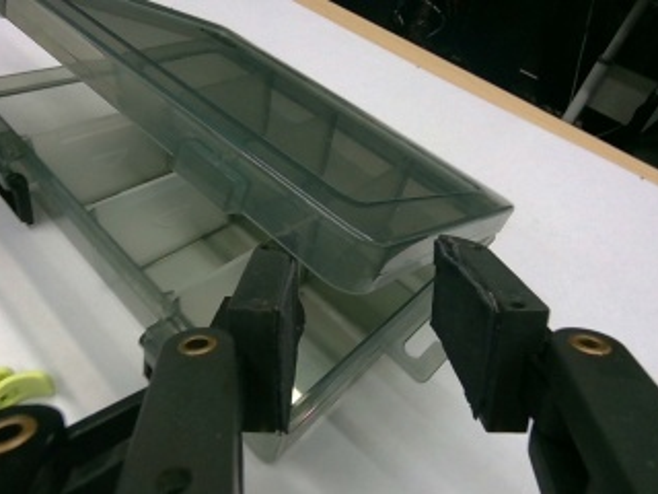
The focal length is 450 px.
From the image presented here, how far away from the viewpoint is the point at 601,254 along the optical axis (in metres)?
0.253

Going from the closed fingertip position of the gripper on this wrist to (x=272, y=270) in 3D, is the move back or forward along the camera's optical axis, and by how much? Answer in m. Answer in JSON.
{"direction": "back", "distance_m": 0.029}

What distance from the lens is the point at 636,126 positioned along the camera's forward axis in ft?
3.217

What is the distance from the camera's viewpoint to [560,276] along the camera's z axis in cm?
23.4

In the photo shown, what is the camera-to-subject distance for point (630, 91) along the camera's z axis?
4.506 ft

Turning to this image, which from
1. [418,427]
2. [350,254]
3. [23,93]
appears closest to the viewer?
[350,254]

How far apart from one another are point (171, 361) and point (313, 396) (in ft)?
0.193

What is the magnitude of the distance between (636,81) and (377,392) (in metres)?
1.601

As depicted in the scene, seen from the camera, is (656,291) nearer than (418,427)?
No

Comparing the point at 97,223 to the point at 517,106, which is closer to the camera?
the point at 97,223

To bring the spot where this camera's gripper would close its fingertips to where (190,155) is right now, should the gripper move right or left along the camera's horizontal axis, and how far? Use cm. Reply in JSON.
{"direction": "left", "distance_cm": 4.9}

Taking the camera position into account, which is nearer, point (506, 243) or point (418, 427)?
point (418, 427)

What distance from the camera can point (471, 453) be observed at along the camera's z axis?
0.520 ft

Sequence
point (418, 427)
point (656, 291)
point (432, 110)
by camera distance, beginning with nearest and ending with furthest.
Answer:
point (418, 427) < point (656, 291) < point (432, 110)

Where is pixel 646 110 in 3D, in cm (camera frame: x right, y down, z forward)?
(67.8, -29.2, 94.4)

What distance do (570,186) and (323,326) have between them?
21.5cm

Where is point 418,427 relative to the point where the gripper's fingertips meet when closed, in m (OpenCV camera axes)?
(0.023, 0.057, 0.049)

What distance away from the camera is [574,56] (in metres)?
1.638

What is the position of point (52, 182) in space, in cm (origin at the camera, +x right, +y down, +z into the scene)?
(-9.7, -2.3, 15.6)

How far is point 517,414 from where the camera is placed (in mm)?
75

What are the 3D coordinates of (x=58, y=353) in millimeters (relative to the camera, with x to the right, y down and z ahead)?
(-95, 37, 155)

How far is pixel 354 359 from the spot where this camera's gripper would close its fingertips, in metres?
0.029

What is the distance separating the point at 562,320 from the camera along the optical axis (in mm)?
212

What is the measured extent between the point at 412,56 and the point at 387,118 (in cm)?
19.4

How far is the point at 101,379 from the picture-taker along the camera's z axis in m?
0.152

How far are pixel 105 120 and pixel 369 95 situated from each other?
0.205 metres

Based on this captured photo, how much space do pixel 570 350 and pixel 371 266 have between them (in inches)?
1.63
